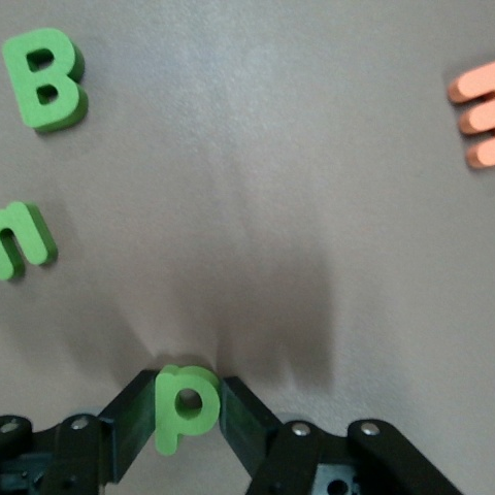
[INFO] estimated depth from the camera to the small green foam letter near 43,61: 142 millimetres
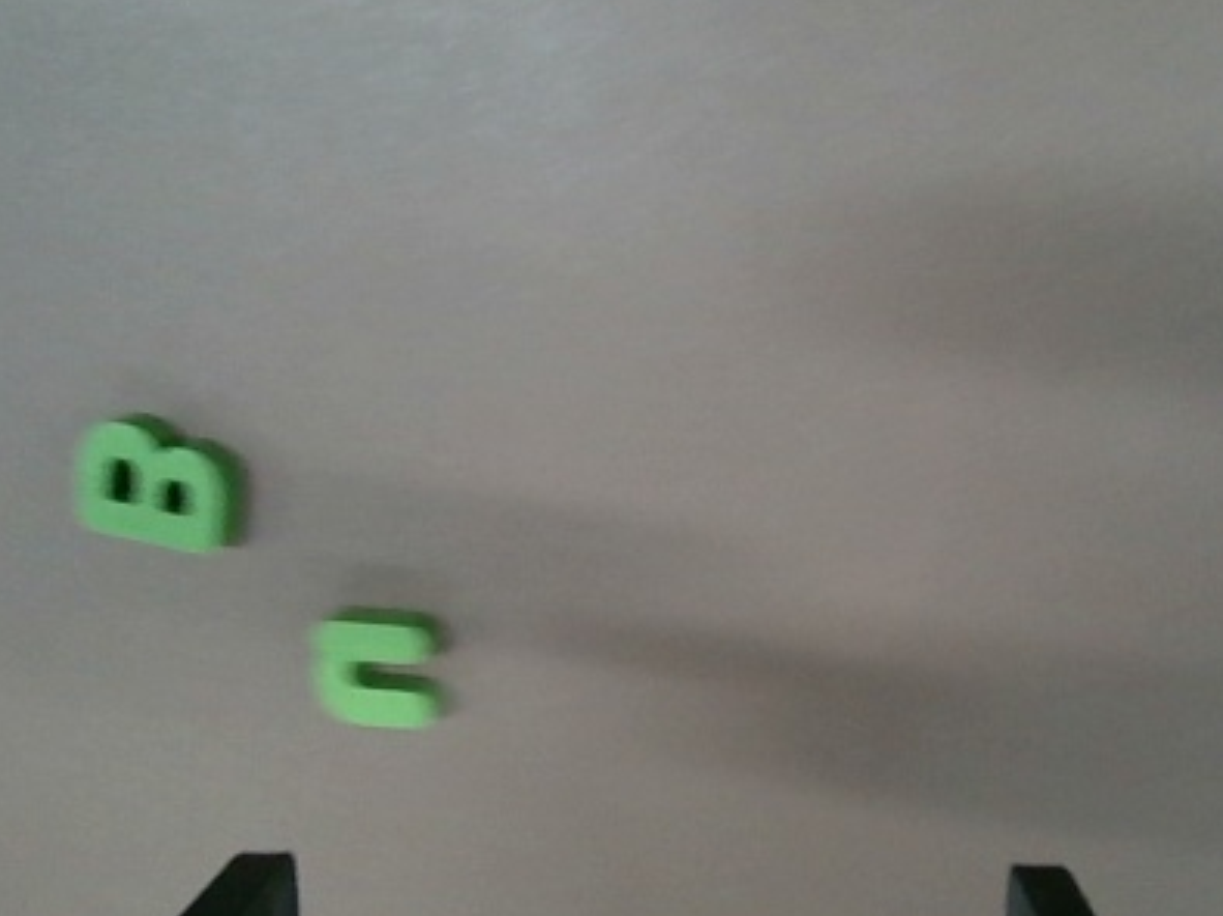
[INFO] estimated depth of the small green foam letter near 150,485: 245 millimetres
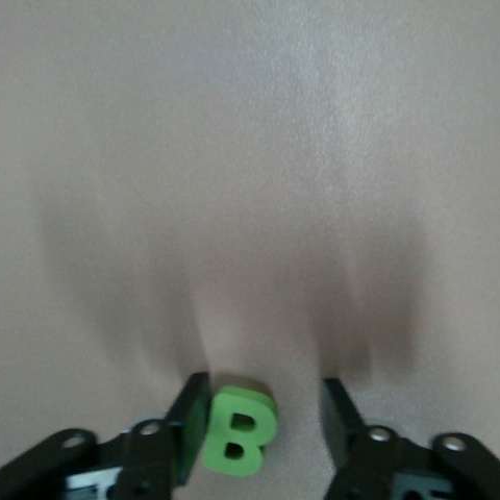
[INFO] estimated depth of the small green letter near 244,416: 149 millimetres
